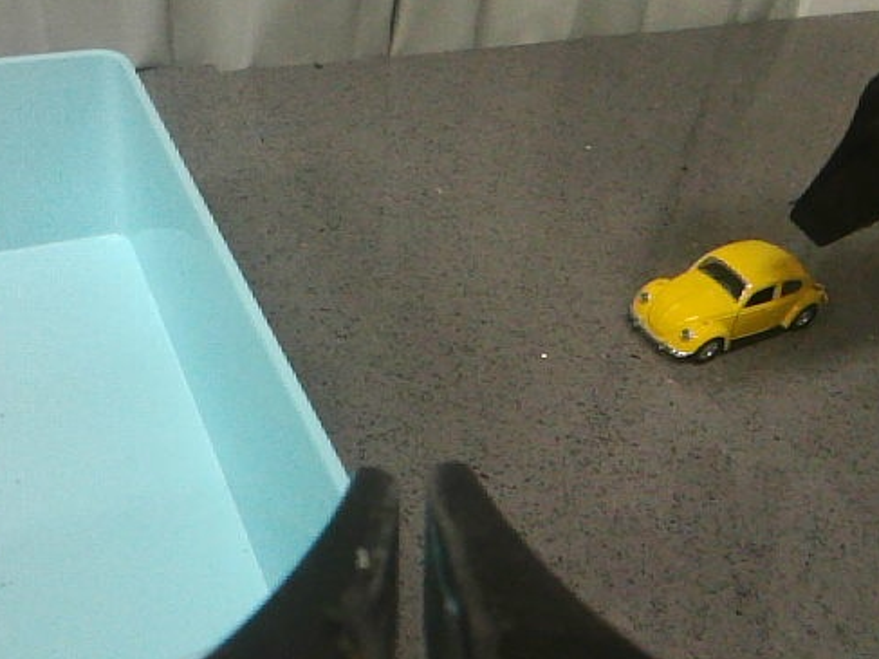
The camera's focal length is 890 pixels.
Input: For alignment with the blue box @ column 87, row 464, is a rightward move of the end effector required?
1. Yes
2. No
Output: 2. No
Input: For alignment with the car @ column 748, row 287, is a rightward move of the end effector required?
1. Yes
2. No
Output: 1. Yes
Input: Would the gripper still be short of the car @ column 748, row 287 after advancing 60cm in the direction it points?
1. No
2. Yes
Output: 1. No
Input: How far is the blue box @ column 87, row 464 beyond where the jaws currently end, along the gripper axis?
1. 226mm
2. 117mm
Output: 1. 226mm
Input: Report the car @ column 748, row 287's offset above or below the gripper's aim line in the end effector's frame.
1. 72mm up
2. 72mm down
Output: 2. 72mm down
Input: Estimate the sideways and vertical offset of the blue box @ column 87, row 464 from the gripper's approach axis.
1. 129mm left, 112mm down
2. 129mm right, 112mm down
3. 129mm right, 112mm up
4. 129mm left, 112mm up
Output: 1. 129mm left, 112mm down
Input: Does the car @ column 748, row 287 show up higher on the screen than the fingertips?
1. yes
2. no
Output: 1. yes
